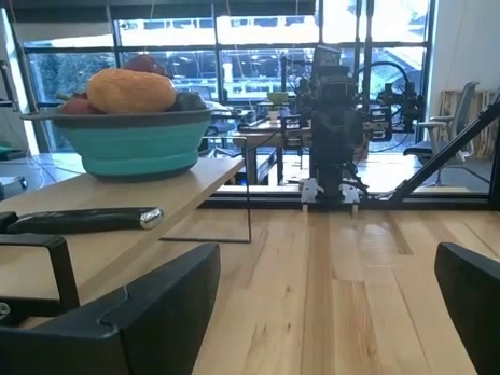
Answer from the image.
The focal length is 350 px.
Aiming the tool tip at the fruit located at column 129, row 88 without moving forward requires 0.194 m to the left and 0.038 m up.
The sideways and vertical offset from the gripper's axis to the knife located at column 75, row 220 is 0.183 m to the left and 0.050 m down.
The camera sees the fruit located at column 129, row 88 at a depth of 0.366 m.
